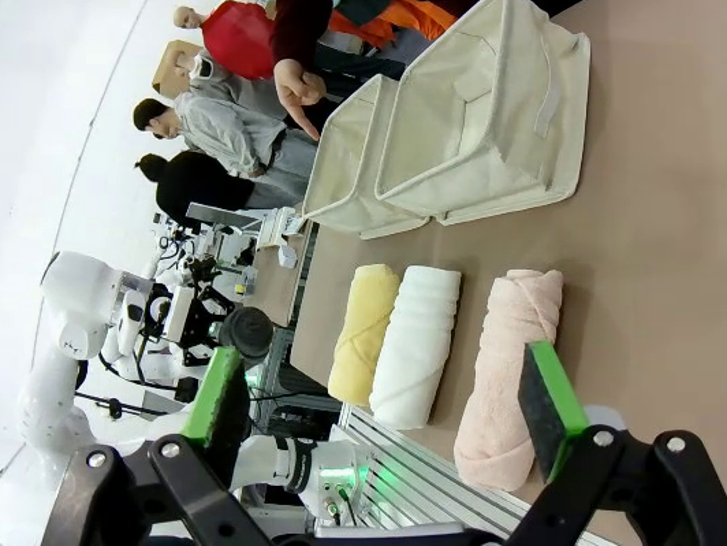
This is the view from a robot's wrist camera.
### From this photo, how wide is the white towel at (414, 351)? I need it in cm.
8.5 centimetres

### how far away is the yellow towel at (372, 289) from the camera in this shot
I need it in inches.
30.3 inches

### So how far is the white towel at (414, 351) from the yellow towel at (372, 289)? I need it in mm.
187 millimetres

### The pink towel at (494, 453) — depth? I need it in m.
0.411 metres

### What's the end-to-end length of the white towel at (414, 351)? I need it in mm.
211 millimetres

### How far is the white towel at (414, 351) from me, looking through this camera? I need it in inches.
23.7 inches

